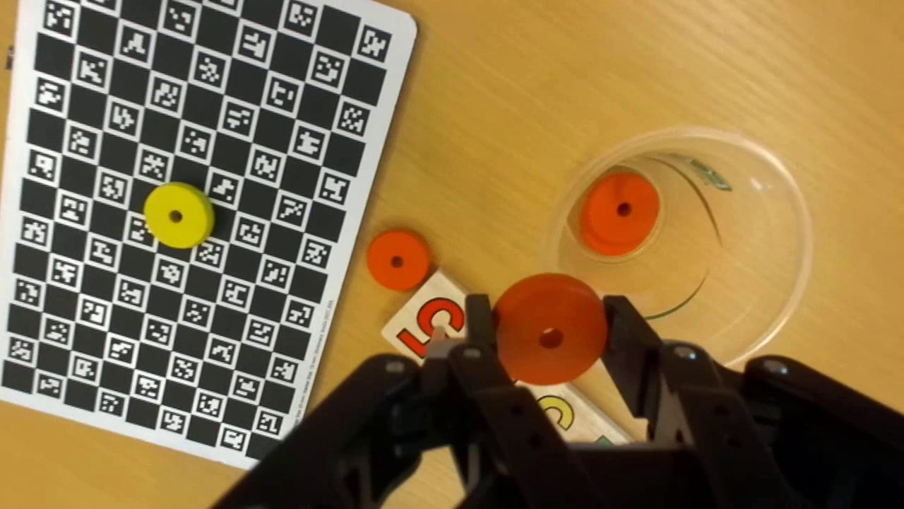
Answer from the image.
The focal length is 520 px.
If a radar at the camera scanned the scene, which of the orange disc near (551, 300) or the colorless cup would give the shorter echo delay?
=> The orange disc.
Reading the picture like a line of English text, which of the yellow disc near (164, 206) or the orange disc near (551, 300) would you reach last?
=> The orange disc.
If a grayscale depth render shows close things white and distant things black, which would be blacker, the orange disc near (551, 300) or the yellow disc near (164, 206)?
=> The yellow disc.
To touch the orange disc near (551, 300) and then the colorless cup, should the gripper travel to the left or right?
=> Right.
To increase the gap between the colorless cup and the yellow disc near (164, 206) by moving only the colorless cup, do I sweep it left or right in the image?
=> Right.
